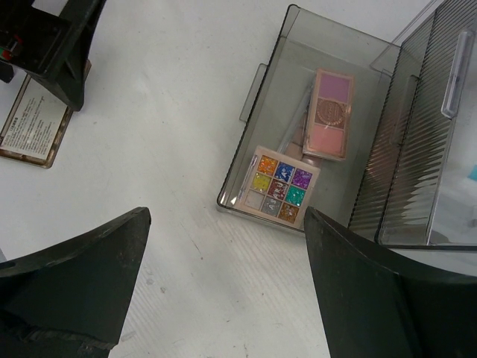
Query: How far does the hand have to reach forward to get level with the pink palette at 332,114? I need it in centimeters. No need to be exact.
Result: around 18 centimeters
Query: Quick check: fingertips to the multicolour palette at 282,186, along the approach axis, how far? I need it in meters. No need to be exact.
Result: around 0.11 meters
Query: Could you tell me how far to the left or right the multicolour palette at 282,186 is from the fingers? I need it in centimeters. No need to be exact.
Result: right 5 centimeters
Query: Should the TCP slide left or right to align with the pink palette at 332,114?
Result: right
